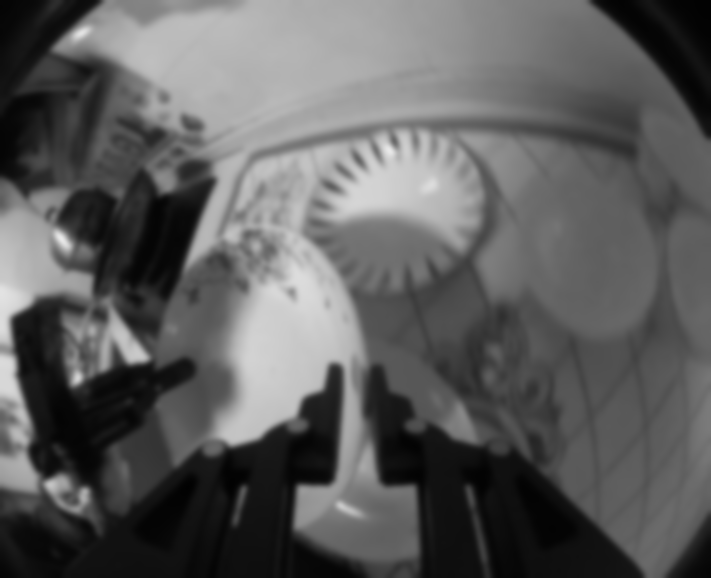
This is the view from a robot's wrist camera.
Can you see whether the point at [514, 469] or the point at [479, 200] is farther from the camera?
the point at [479, 200]
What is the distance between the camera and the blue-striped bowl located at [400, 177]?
26.6 cm
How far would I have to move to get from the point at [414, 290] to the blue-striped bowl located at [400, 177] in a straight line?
12.5 cm
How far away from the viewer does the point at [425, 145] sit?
24.3 cm
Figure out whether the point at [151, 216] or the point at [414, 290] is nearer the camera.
the point at [414, 290]
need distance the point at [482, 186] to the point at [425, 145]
7.9 cm
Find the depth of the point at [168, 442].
17.3 cm
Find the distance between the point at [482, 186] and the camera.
21.0 cm
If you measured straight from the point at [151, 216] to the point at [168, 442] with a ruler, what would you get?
43.9 cm
